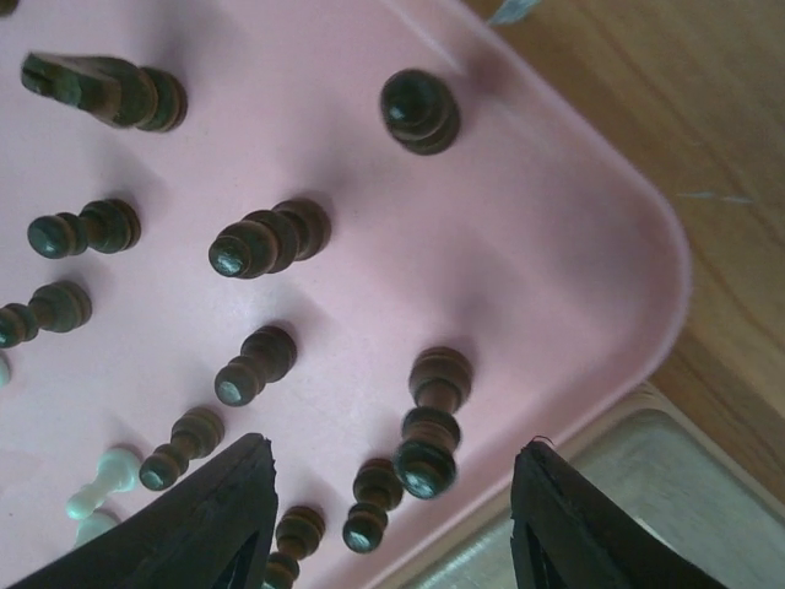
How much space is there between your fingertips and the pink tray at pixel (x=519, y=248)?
6.3 centimetres
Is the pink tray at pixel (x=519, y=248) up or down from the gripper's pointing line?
up
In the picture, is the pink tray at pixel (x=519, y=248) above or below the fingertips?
above
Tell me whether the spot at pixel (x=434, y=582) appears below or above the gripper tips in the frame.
below
